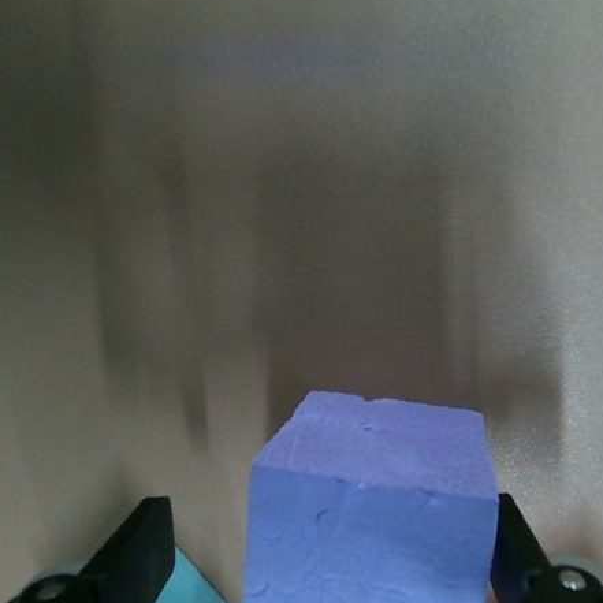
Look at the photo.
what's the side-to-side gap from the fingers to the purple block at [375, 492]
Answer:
13mm to the right to line up with the purple block at [375, 492].
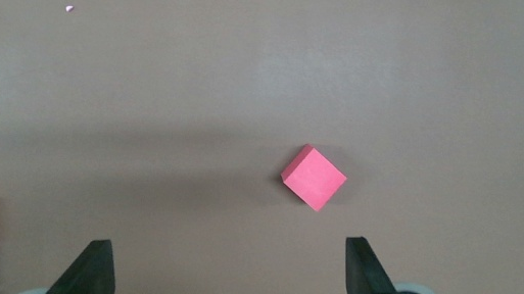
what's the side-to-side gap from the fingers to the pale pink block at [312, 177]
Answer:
85mm to the right to line up with the pale pink block at [312, 177].
